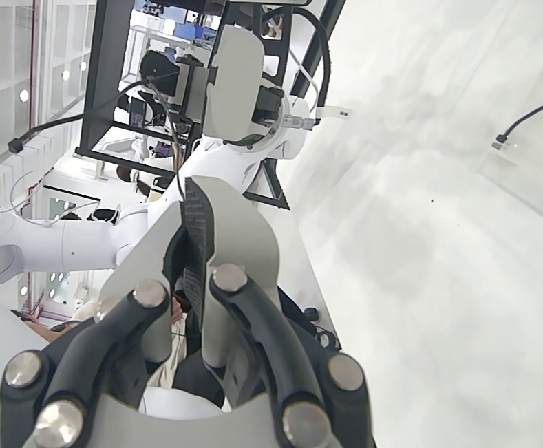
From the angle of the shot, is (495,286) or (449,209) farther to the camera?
(449,209)

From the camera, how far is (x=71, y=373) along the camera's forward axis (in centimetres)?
6.2

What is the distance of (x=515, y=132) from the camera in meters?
0.22

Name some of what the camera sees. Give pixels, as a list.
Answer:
- strap (171, 124)

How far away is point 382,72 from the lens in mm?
361

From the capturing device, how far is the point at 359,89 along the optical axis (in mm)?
395

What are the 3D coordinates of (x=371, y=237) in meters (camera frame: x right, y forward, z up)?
(0.093, 0.340, -0.010)

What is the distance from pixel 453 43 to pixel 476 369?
0.780 ft

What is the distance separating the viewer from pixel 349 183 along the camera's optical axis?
1.270 ft

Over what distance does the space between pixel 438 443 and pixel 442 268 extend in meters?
0.11

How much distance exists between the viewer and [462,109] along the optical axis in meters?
0.26

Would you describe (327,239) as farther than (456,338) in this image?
Yes

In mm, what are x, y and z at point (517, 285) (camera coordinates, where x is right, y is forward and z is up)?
(137, 213, -33)

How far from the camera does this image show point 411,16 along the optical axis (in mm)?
326

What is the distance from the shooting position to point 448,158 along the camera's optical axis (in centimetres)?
26.9

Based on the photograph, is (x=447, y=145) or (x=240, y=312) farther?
(x=447, y=145)

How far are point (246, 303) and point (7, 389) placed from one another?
0.05 metres

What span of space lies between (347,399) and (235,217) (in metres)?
0.05
